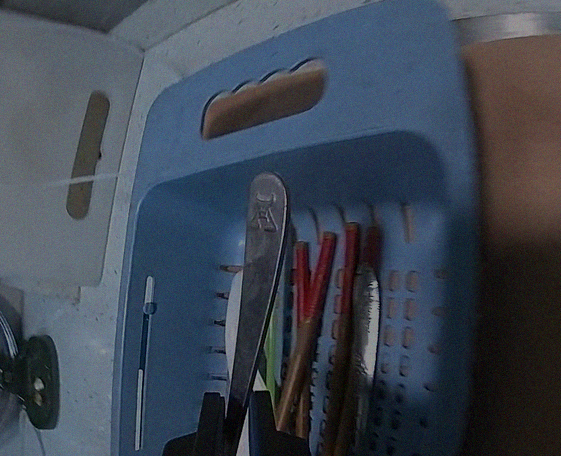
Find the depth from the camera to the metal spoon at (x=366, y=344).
Roughly 18.8 centimetres.
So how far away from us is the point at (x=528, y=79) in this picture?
About 15.3 centimetres from the camera.
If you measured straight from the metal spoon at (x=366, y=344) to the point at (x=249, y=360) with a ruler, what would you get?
That's roughly 9.5 centimetres.
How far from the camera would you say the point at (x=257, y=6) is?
31.3 centimetres from the camera.
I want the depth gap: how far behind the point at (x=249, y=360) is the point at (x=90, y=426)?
24.0 centimetres behind.
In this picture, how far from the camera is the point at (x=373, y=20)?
Depth: 14.3 centimetres.
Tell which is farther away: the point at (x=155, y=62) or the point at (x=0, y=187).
Looks like the point at (x=155, y=62).
